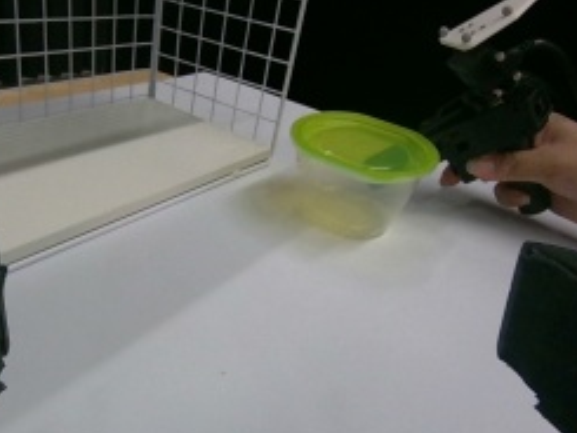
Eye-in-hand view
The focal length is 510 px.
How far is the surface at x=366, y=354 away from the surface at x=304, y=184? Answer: 15.6 centimetres
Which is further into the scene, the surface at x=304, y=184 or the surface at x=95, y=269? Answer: the surface at x=304, y=184
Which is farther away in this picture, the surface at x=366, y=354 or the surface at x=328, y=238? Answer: the surface at x=328, y=238
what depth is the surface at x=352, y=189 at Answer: 37.4 centimetres
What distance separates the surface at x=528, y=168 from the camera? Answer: 42.6 centimetres
